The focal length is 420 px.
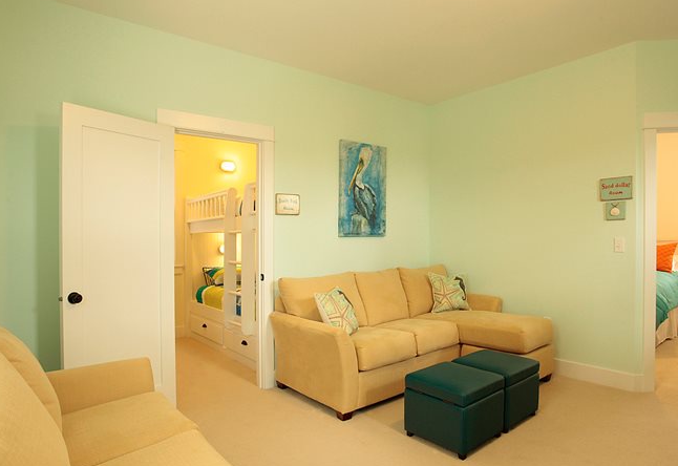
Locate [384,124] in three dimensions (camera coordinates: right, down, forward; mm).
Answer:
(481, -1135, 4443)

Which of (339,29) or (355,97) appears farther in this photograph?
(355,97)

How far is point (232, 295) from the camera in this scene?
4522 millimetres

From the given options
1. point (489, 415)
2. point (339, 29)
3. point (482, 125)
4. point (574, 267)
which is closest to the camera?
point (489, 415)

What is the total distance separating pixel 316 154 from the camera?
3.86m

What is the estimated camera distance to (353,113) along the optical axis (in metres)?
4.15

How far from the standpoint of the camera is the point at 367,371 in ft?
9.53

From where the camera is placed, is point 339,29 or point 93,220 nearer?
point 93,220

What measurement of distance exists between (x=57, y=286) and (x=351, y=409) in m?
2.06

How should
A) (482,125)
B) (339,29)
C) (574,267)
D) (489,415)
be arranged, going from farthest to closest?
(482,125), (574,267), (339,29), (489,415)

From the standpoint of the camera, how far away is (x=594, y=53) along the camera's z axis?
3.53 meters

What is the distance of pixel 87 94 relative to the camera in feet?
9.08

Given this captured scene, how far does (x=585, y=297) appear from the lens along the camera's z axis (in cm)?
359

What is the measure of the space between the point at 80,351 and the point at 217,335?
7.49 ft

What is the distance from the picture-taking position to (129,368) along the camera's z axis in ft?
6.85

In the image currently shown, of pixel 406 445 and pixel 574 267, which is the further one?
pixel 574 267

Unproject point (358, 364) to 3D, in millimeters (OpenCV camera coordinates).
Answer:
(136, 918, 2850)

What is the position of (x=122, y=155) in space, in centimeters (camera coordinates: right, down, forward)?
(-137, -48, 267)

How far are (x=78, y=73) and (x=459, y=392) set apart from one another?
3.04m

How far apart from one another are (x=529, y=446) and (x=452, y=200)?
2808mm

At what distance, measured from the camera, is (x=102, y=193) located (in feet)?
8.47

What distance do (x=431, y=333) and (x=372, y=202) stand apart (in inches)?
59.8

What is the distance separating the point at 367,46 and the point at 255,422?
115 inches
